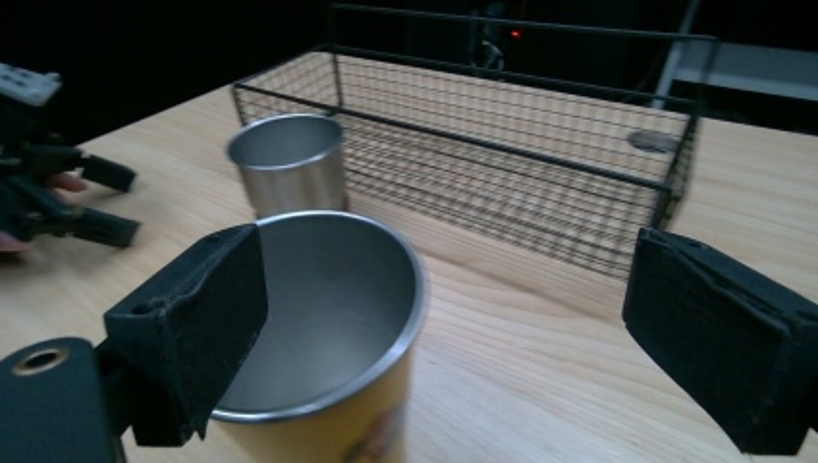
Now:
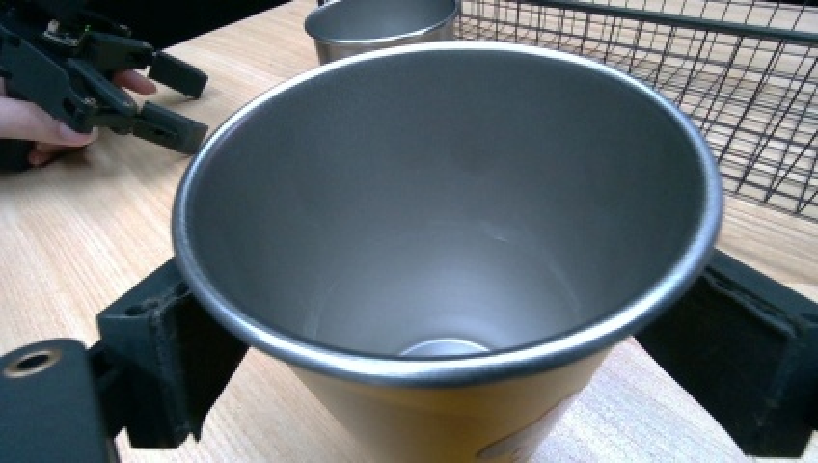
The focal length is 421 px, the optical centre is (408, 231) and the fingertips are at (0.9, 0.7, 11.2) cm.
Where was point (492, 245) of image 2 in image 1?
[354, 323]
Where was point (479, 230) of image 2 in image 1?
[344, 314]
